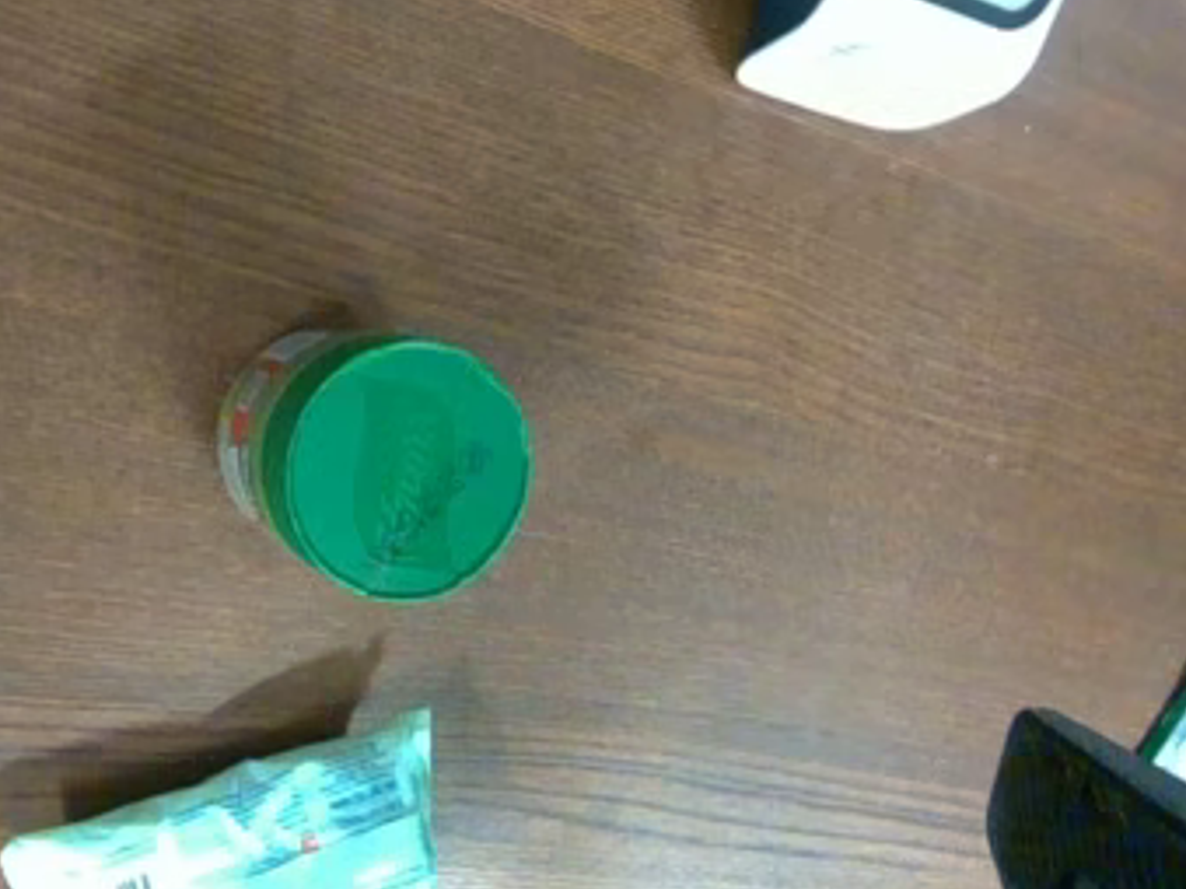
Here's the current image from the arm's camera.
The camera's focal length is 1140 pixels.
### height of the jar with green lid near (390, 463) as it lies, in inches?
3.3 inches

